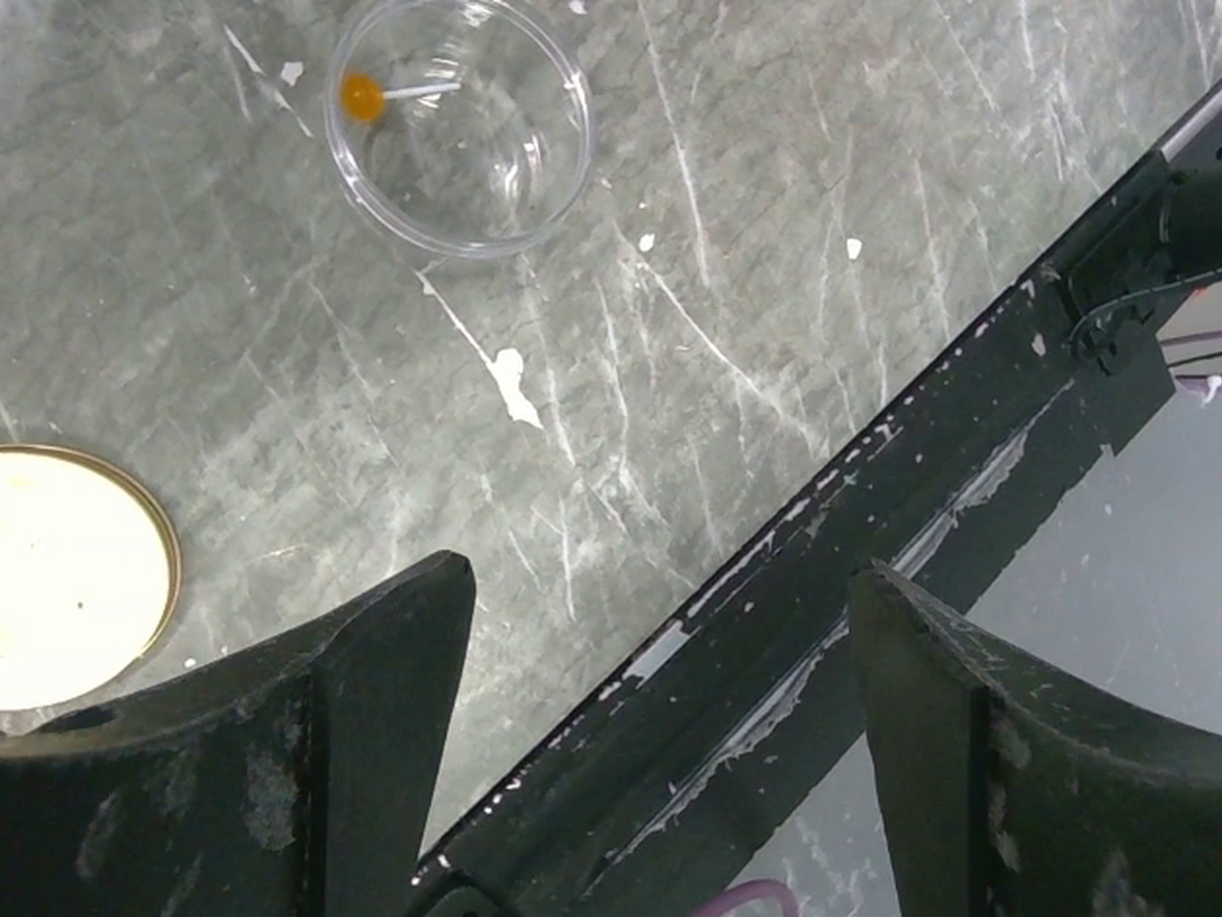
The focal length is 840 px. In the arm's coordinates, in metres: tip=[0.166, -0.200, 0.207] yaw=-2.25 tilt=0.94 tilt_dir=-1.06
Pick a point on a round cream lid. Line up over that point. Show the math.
Round cream lid: at (8, 576)
Going straight down, the gripper lands at: (447, 496)
Error right in the image ≈ -0.136 m
Error up in the image ≈ -0.021 m
Image right, in the arm's axes = (cos(yaw), sin(yaw)) = (cos(-2.25), sin(-2.25)) = (-0.628, -0.778)
Image up, in the arm's axes = (-sin(yaw), cos(yaw)) = (0.778, -0.628)
Move = error right × image right + error up × image up = -0.136 × (-0.628, -0.778) + (-0.021) × (0.778, -0.628) = (0.069, 0.119) m
Target = tip + move = (0.166, -0.200) + (0.069, 0.119) = (0.235, -0.081) m
Length of the move = √(0.069² + 0.119²) = 0.138 m
Lined up already (within 0.02 m)? 0.138 ≥ 0.02, so no
